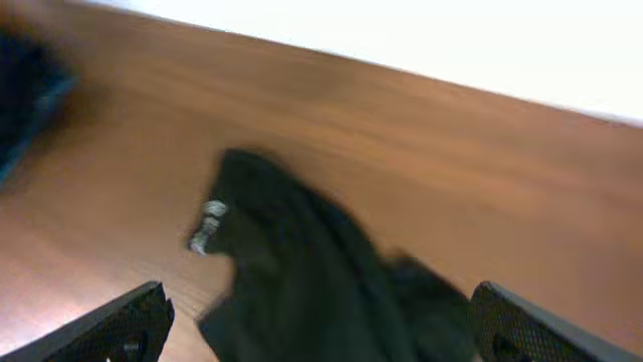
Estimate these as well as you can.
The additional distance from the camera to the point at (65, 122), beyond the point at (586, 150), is 7.9 inches.
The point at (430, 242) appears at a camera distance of 14.7 inches.
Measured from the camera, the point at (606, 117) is 14.8 inches away.
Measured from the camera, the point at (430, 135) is 16.4 inches away.
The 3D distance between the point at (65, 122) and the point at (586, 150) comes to 30.8 inches.
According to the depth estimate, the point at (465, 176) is 15.4 inches from the camera.
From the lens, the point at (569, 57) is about 13.0 inches away.
